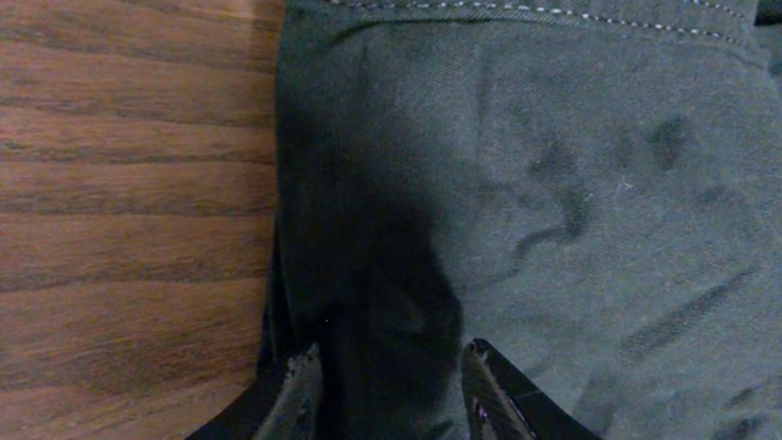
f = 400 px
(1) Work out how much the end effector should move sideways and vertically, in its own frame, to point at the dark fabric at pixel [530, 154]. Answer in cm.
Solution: Right 4.5 centimeters, up 3.5 centimeters.
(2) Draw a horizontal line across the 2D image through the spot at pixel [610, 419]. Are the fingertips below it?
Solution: No.
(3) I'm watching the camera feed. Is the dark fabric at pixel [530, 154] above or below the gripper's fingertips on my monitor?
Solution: Above.
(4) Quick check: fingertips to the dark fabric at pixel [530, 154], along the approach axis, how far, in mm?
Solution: About 53 millimeters.
